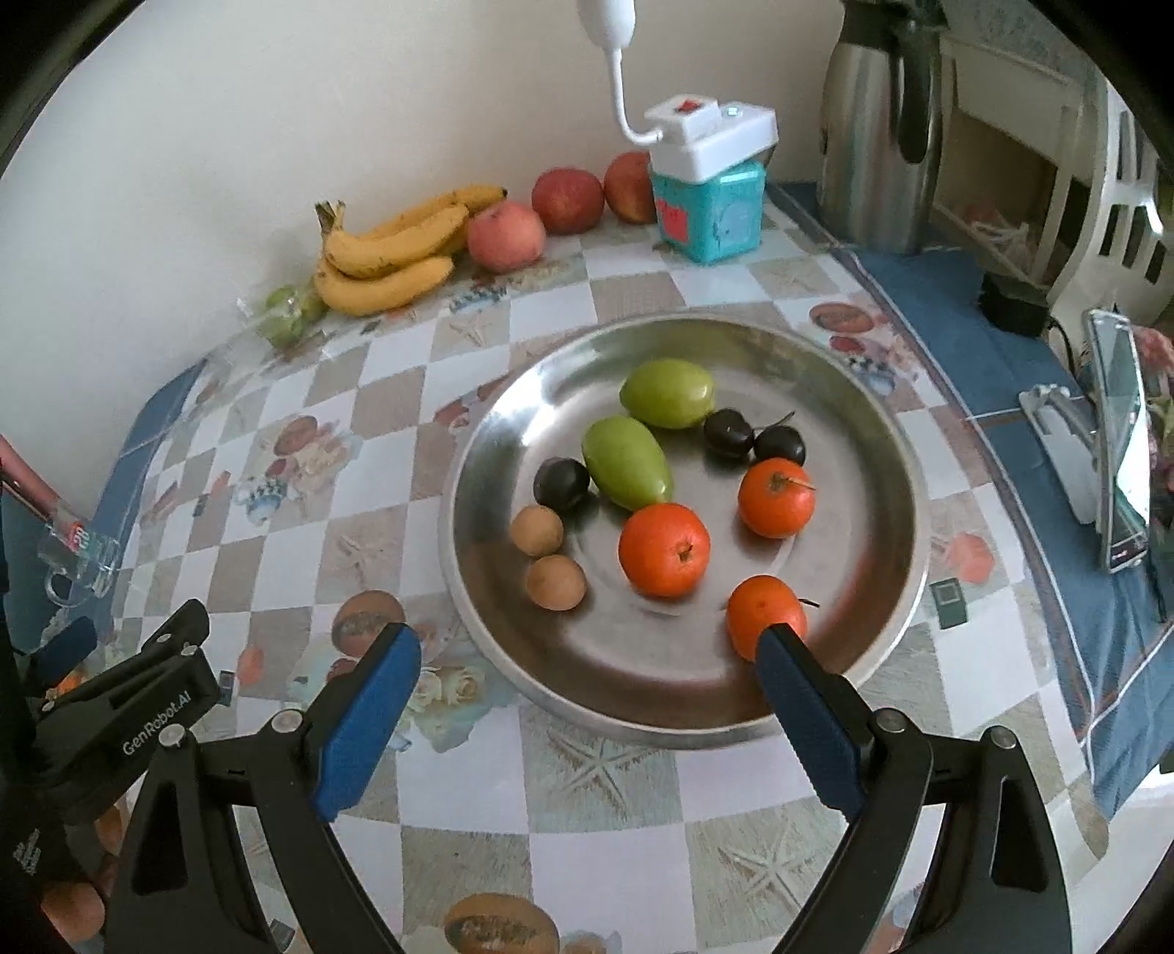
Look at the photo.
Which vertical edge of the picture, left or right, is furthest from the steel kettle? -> left
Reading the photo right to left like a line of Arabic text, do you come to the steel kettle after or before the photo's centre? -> before
